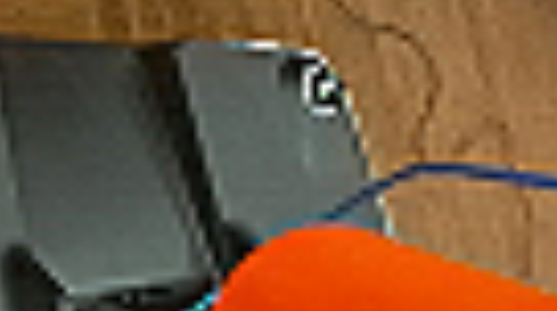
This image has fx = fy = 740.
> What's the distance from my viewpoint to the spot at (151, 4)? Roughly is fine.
Approximately 108 centimetres.
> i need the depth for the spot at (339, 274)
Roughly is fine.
The depth is 16 centimetres.
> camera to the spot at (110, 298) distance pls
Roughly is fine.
Its depth is about 58 centimetres.
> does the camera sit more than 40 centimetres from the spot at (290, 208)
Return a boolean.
True
